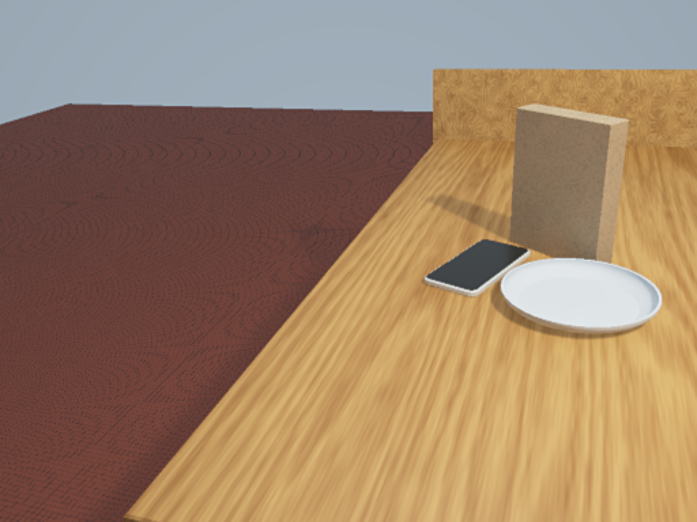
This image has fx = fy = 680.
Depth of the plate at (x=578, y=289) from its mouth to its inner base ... 16mm
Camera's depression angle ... 24 deg
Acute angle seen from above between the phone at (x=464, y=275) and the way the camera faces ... 40 deg
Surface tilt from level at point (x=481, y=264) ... 0 deg
